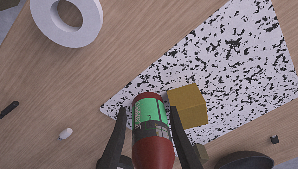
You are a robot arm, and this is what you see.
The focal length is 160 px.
Question: For alignment with the drill bit at 9,108, is a left correction of the hand required?
Answer: Yes.

Question: For alignment with the block at 189,105, is a left correction of the hand required?
Answer: No.

Question: For alignment with the bowl at 245,162, is a left correction of the hand required?
Answer: No.

Question: For alignment with the roll of tape at 63,31, is a left correction of the hand required?
Answer: Yes.

Question: For alignment with the plug at 65,134, is a left correction of the hand required?
Answer: Yes.

